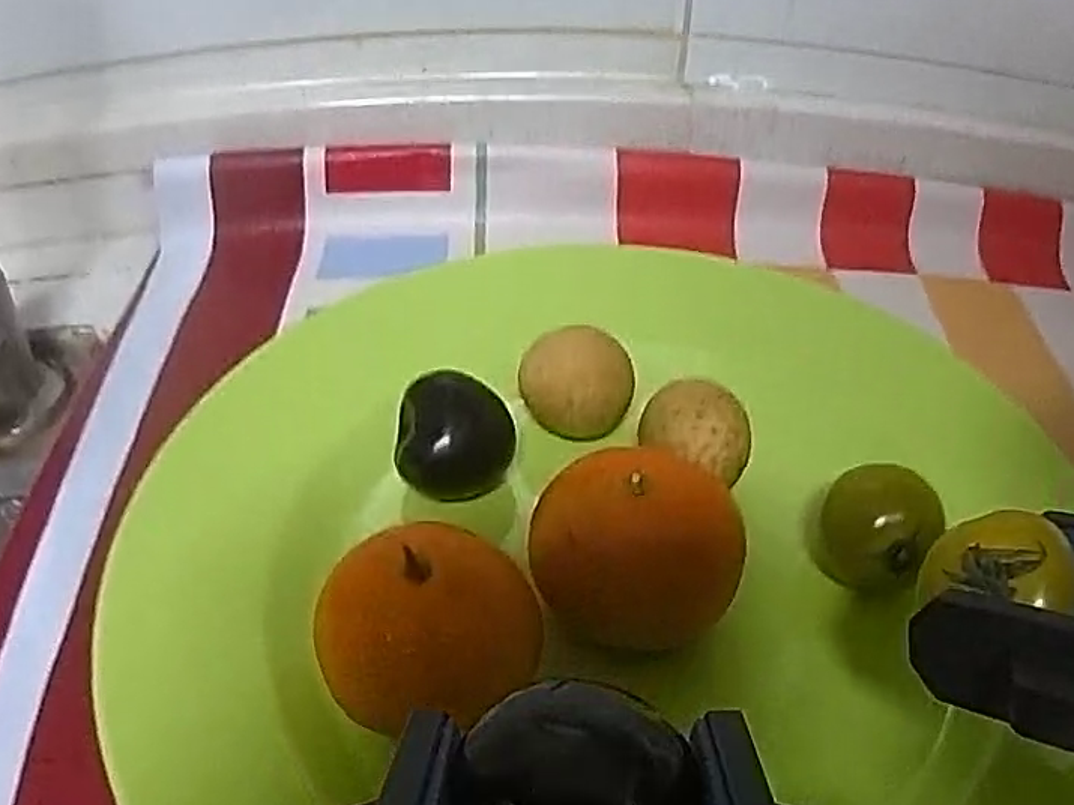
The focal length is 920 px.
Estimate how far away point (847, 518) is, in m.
0.183
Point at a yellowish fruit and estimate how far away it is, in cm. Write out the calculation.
Location: (697, 421)
Opposite edges: (649, 400), (750, 447)
Apparent size = √((750 - 649)² + (447 - 400)²) = 111 px
True size ≈ 2.4 cm
Depth = focal length · true size / apparent size = 920 · 2.4 / 111 = 19.9 cm
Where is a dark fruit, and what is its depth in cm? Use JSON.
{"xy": [571, 780], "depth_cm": 10.1}
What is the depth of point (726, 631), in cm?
18.6
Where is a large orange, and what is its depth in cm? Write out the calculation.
Location: (639, 535)
Opposite edges: (529, 548), (744, 548)
Apparent size = 744 - 529 = 215 px
True size ≈ 4.1 cm
Depth = focal length · true size / apparent size = 920 · 4.1 / 215 = 17.5 cm
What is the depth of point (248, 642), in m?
0.169
